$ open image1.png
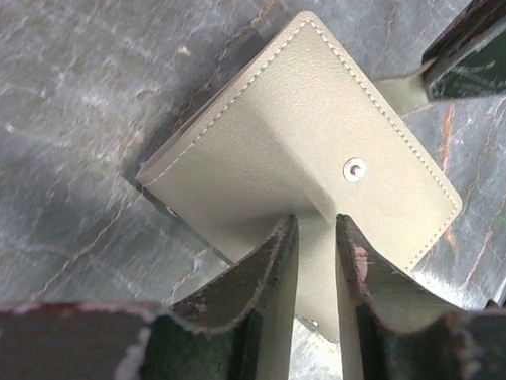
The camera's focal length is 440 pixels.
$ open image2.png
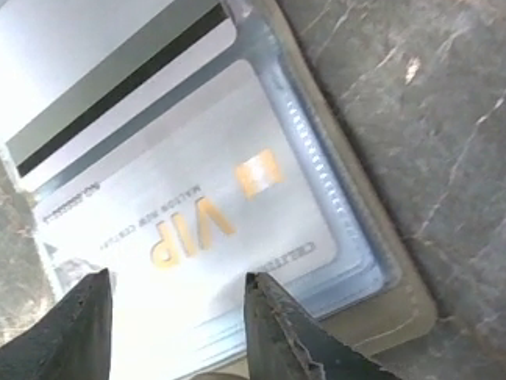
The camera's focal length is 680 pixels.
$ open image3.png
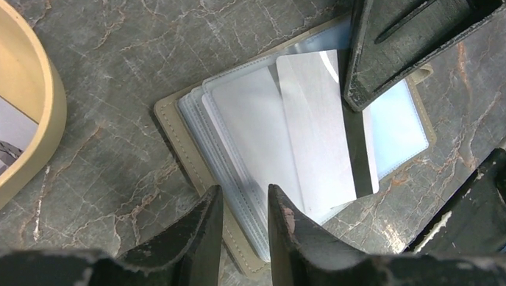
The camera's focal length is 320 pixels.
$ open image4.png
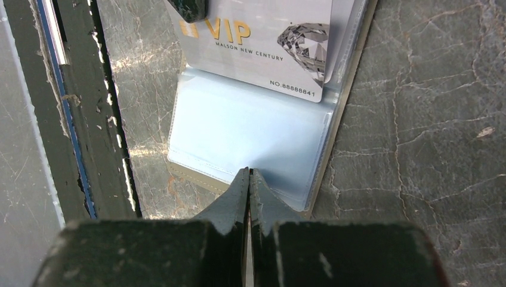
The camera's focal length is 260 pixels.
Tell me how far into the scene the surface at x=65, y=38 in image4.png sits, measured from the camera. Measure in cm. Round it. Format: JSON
{"answer_cm": 22}
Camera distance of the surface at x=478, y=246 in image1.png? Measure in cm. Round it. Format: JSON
{"answer_cm": 24}
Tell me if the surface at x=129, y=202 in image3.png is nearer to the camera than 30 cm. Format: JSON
{"answer": true}
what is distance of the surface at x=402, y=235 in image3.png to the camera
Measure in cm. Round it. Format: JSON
{"answer_cm": 21}
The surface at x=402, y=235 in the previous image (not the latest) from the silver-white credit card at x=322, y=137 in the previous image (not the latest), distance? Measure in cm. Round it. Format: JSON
{"answer_cm": 10}
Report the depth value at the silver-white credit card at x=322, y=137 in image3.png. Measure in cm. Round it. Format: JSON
{"answer_cm": 17}
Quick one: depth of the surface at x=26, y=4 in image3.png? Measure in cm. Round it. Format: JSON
{"answer_cm": 14}
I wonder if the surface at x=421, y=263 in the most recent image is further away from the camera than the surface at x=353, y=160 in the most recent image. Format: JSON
{"answer": false}
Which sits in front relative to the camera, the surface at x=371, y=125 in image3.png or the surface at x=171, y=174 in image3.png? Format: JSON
{"answer": "surface at x=171, y=174 in image3.png"}
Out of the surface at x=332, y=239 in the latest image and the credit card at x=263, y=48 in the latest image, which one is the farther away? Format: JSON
{"answer": "credit card at x=263, y=48 in the latest image"}
